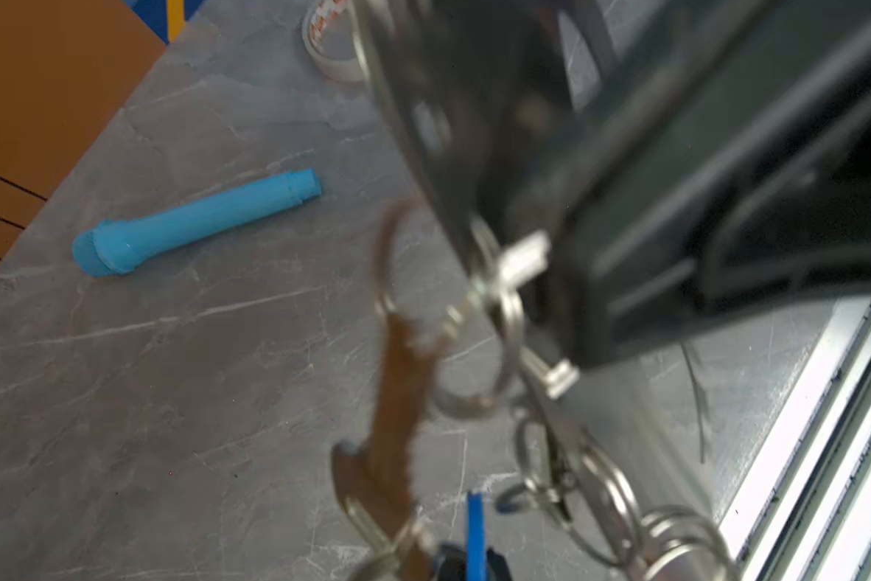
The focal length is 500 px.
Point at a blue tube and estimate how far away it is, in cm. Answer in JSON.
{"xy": [198, 223], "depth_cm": 46.7}
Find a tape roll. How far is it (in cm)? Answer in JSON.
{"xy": [329, 38], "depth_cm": 52.6}
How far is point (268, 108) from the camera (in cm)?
52.0
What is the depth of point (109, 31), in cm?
50.4
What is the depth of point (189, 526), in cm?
43.3
